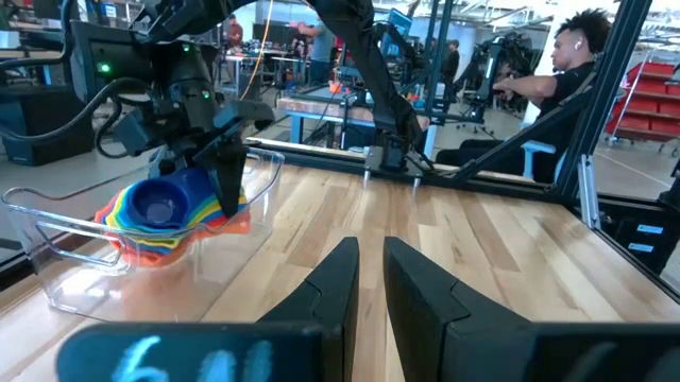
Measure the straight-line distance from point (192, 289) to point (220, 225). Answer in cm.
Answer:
7.1
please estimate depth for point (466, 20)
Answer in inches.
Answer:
131.4
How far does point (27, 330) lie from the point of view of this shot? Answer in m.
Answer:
0.287
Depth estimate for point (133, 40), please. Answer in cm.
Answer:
34.1
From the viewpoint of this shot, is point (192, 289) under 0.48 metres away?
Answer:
Yes.
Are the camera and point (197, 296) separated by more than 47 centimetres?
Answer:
No.
